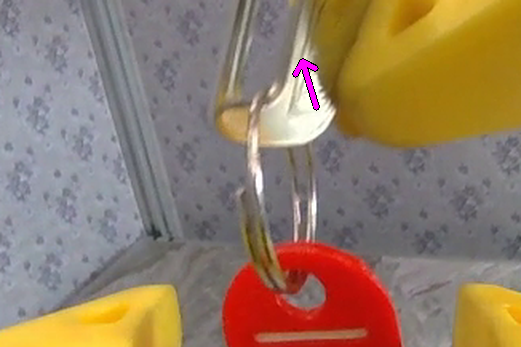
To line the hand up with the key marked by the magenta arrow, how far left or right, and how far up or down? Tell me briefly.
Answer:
Move 0.2 cm left and 4.2 cm up.
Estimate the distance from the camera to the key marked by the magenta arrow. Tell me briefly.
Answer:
I'd estimate 7.3 cm.
